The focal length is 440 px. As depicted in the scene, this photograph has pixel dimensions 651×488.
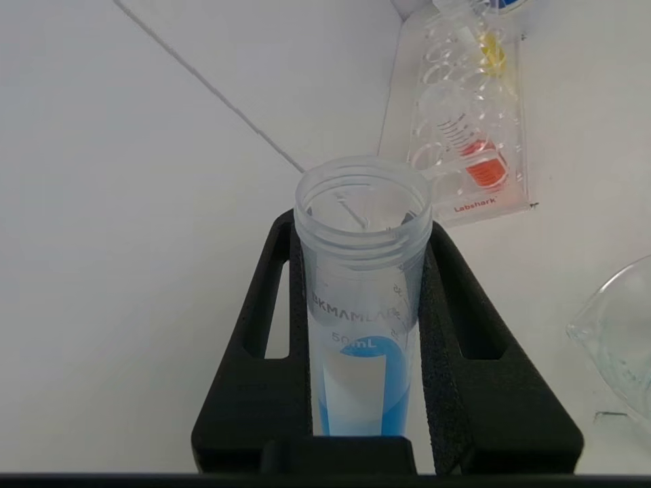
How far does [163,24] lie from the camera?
347mm

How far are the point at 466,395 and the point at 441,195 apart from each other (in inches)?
13.08

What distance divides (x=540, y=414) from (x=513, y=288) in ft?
1.022

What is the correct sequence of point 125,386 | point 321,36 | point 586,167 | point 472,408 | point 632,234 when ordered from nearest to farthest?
1. point 472,408
2. point 125,386
3. point 632,234
4. point 586,167
5. point 321,36

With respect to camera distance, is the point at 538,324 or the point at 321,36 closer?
the point at 538,324

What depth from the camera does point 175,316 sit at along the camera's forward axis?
30.5 centimetres

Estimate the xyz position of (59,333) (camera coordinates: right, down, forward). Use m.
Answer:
(-0.153, 0.051, 0.247)

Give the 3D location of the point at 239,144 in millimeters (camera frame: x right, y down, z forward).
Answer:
(-76, -87, 383)

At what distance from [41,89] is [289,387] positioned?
0.943ft

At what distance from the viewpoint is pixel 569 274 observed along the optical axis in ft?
1.093

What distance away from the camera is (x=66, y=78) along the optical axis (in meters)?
0.282

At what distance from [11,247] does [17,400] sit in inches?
3.25

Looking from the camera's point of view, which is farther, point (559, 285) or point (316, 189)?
point (559, 285)

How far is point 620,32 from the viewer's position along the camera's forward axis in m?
0.414

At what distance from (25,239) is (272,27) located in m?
0.322

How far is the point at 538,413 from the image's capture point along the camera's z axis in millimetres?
67

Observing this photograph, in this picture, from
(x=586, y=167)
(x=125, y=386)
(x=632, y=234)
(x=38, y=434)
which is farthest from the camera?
(x=586, y=167)

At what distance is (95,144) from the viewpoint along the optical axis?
287 millimetres

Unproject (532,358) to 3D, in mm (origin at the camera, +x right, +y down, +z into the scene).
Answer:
(151, 83, 320)

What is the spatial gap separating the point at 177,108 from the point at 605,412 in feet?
1.202

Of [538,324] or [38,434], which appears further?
[538,324]

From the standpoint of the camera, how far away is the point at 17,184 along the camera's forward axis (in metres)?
0.249

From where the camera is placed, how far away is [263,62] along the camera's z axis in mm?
427
